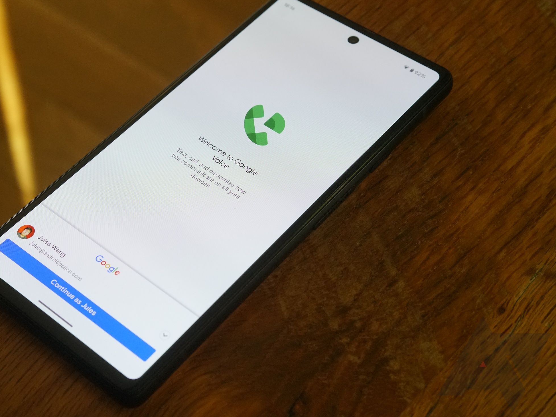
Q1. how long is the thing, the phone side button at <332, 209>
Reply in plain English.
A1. Lengthwise, the phone side button at <332, 209> comes in at around 0.019 m.

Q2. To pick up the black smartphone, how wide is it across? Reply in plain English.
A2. The black smartphone is approximately 0.069 m in width.

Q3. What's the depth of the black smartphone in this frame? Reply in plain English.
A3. The black smartphone lies at roughly 0.314 m from the camera.

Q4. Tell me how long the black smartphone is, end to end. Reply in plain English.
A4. Measured end to end, the black smartphone is approximately 0.154 m.

